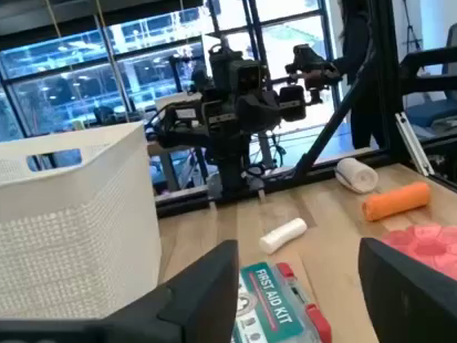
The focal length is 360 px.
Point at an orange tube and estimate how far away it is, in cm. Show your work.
Position in the image: (407, 198)
Edge pixels: (363, 211), (429, 190)
Span in pixels = sqrt((429 - 363)^2 + (211 - 190)^2) = 69 px
Physical span: about 11.3 cm
Distance from the camera = focal length * physical span / span in pixels = 360 * 11.3 / 69 = 59.0 cm
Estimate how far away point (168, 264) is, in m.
0.565
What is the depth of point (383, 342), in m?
0.088
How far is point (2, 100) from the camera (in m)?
4.072
